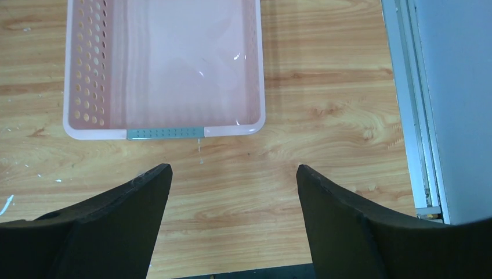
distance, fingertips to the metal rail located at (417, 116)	37.5 centimeters
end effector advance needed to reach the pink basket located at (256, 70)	16.0 centimeters
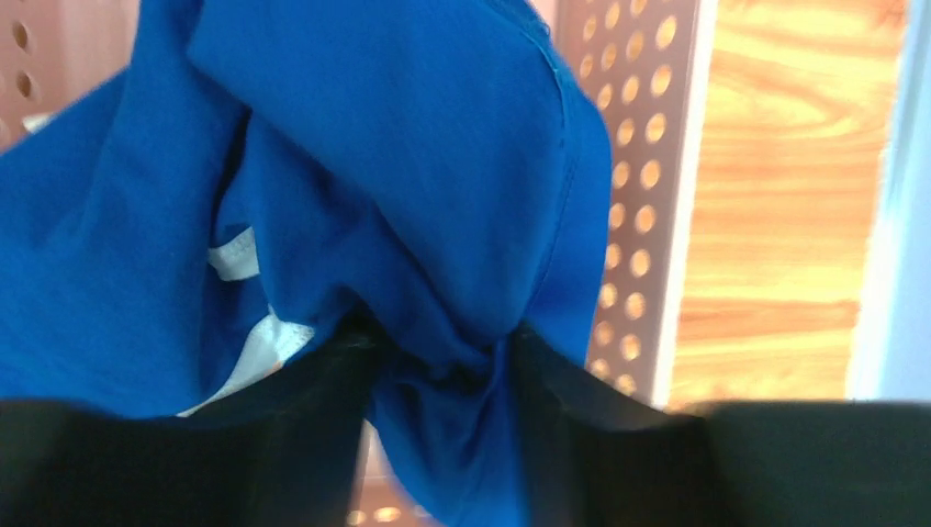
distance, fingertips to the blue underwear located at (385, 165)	6.1 centimeters
